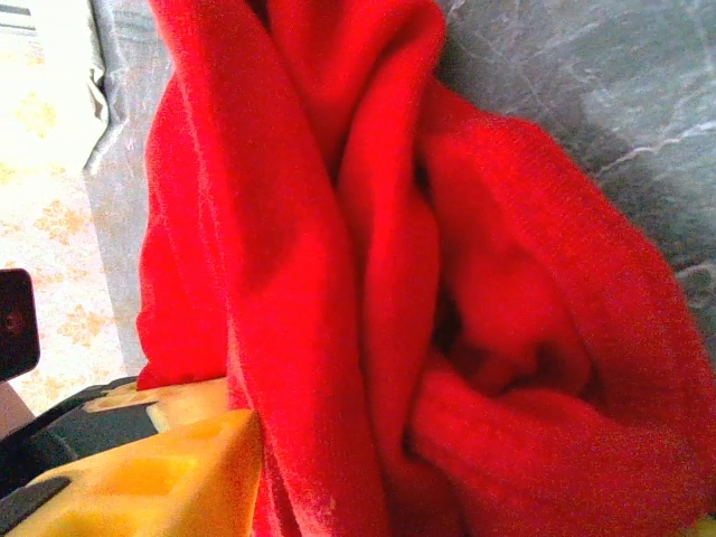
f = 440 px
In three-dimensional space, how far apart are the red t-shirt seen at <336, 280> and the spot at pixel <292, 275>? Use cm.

0.7 centimetres

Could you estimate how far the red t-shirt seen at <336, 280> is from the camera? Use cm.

7.4 centimetres

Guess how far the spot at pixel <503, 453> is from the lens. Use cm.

6.3 centimetres

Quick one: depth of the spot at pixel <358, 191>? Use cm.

7.9 centimetres

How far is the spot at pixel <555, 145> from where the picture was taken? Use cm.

6.7 centimetres

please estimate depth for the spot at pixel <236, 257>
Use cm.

7.4 centimetres

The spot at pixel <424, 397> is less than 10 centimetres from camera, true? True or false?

true

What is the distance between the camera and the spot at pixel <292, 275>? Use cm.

7.4 centimetres

